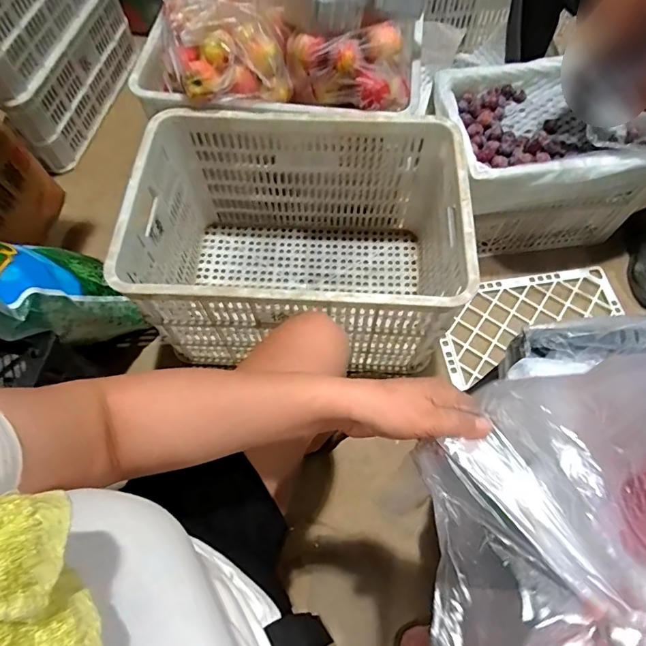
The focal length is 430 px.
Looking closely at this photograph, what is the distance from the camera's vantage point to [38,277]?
2.373ft

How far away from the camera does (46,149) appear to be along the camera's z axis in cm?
117.0

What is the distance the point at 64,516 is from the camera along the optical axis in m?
0.181

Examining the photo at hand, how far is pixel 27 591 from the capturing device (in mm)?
158

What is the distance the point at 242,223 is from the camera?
3.775 feet

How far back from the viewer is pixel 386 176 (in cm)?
99.2

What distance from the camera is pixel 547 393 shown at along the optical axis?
337 millimetres

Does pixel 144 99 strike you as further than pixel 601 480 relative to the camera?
Yes

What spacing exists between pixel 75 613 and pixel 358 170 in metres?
0.947

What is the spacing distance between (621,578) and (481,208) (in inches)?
30.04

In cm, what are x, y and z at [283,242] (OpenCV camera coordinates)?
(-10.3, -21.1, 114.6)

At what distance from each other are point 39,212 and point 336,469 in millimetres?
939

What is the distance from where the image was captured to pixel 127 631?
21.5cm

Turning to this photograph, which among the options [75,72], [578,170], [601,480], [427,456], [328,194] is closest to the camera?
[601,480]

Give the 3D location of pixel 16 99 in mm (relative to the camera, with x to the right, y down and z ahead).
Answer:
(-735, -535, 1042)

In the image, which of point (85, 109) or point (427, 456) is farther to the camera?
point (85, 109)

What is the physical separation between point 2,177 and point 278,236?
63.6 cm

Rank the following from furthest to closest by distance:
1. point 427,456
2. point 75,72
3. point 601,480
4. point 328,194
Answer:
1. point 75,72
2. point 328,194
3. point 427,456
4. point 601,480

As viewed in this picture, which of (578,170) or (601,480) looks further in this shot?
(578,170)

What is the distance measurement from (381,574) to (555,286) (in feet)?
2.553

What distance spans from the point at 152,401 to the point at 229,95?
731mm

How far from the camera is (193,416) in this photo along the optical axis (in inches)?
13.89

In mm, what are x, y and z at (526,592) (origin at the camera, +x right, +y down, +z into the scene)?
(147, 194, 313)
